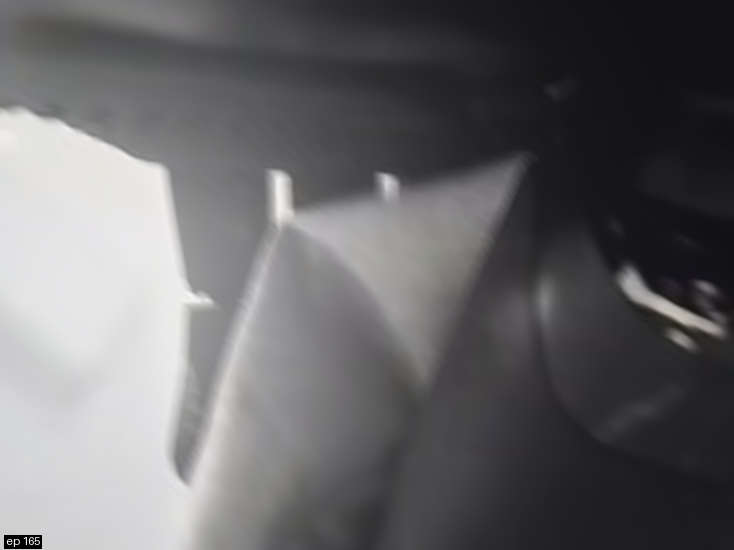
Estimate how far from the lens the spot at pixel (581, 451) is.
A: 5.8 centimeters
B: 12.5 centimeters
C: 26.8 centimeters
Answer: A
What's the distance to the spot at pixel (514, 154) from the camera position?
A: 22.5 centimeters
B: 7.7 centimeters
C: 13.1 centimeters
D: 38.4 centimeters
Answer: B
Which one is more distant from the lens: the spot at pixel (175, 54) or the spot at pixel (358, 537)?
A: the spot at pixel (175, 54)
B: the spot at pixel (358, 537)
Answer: B
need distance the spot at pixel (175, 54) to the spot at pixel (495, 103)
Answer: 3.0 centimeters
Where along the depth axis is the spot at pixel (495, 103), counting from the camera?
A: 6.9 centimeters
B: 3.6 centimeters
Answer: A
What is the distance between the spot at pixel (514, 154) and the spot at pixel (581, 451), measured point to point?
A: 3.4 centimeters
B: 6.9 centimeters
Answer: A
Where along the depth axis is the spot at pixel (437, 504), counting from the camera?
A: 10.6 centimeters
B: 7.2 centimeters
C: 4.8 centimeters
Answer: B
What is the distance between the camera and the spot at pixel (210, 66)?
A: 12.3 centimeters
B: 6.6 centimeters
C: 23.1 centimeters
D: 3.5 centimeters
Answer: B
